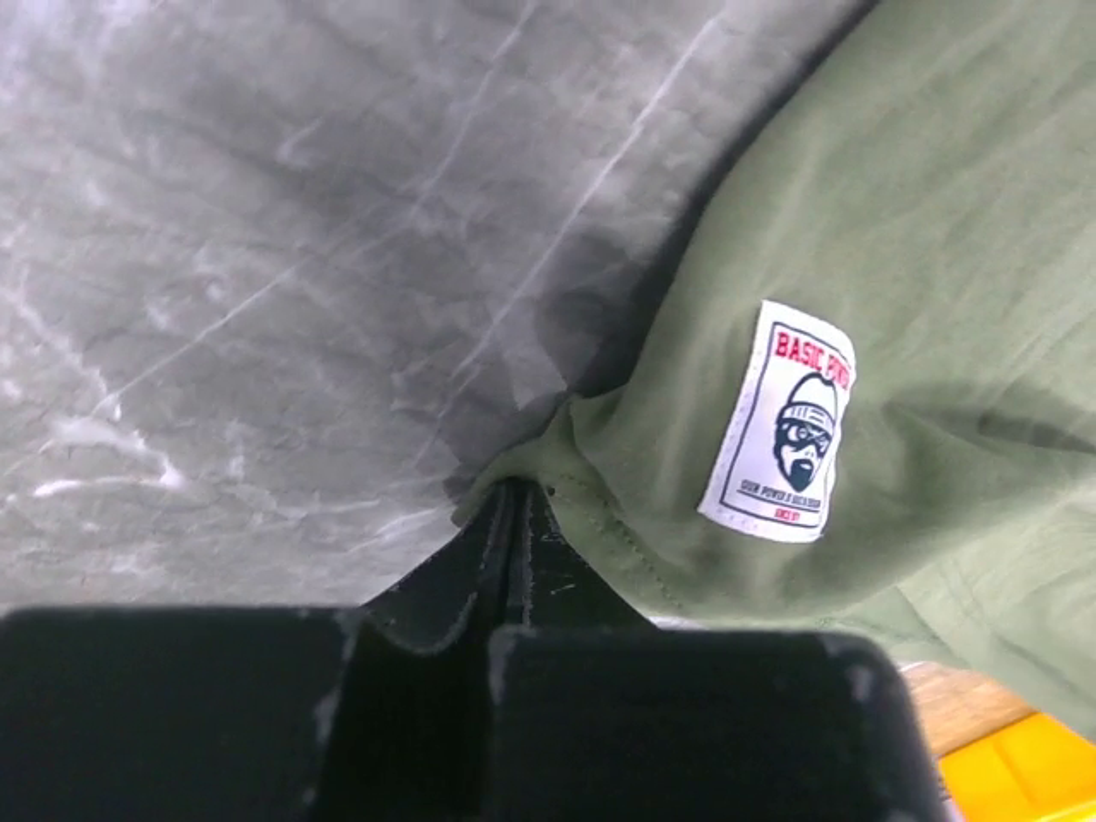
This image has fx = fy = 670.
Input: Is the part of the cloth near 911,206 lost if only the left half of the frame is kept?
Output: Yes.
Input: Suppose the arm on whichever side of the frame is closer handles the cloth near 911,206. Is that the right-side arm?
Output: Yes.
